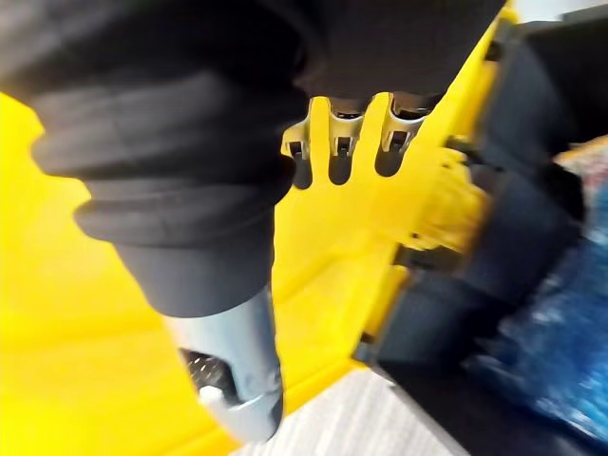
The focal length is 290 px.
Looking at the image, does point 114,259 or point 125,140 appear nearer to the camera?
point 125,140

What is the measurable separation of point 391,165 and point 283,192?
113mm

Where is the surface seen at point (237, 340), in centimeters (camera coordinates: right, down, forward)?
(-1.4, 2.5, 6.9)

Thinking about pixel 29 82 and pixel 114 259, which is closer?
pixel 29 82

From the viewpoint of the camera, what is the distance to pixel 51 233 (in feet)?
0.49

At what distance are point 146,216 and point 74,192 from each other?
13.6 centimetres

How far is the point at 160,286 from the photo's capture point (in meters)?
0.06

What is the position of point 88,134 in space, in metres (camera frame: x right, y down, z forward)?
(-0.037, -0.019, 0.051)

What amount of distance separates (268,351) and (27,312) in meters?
0.16

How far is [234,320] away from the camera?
6.7 cm

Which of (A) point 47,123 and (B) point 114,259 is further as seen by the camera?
(B) point 114,259

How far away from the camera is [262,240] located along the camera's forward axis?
0.07 m

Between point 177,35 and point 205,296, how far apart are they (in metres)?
0.05

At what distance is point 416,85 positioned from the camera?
0.08 meters

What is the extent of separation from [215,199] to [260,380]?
2.03 inches

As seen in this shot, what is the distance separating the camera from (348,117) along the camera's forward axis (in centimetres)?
13.3

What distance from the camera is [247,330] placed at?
7.0cm

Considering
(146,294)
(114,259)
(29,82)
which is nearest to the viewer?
(29,82)

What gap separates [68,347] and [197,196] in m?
0.19

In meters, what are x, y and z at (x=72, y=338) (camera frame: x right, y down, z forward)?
(-0.135, 0.060, 0.171)

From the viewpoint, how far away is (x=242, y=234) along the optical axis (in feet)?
0.20

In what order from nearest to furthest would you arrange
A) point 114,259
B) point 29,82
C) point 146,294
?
point 29,82
point 146,294
point 114,259

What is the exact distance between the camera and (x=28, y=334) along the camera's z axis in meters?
0.16
